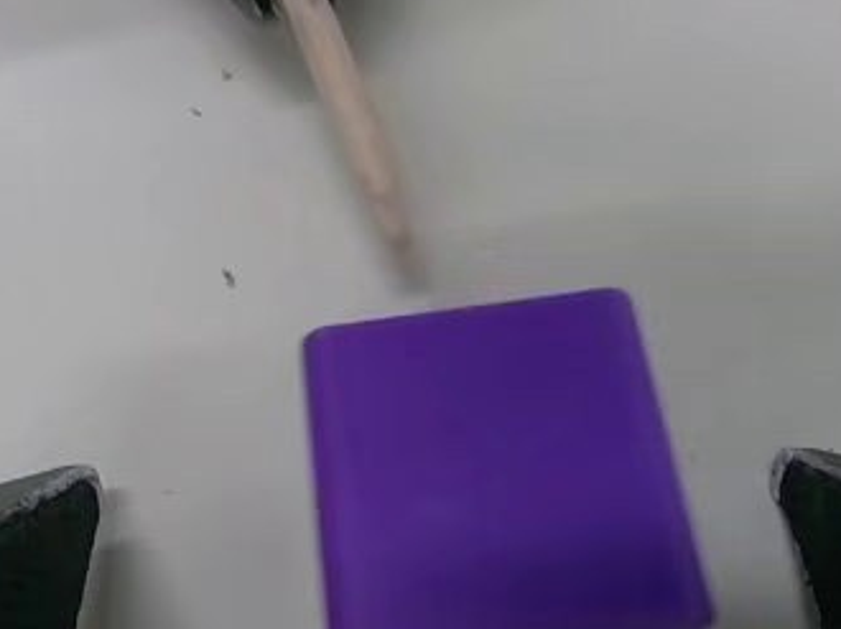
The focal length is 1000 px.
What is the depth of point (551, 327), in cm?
8.9
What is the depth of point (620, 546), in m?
0.079
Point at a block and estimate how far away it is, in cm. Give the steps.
Position in the image: (498, 482)
Edge pixels: (319, 525), (680, 476)
Size in the image = √((680 − 319)² + (525 − 476)²) = 364 px
Real size ≈ 3.0 cm
Distance = focal length × real size / size in the image = 1000 × 3.0 / 364 = 8.2 cm
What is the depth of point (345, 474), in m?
0.084
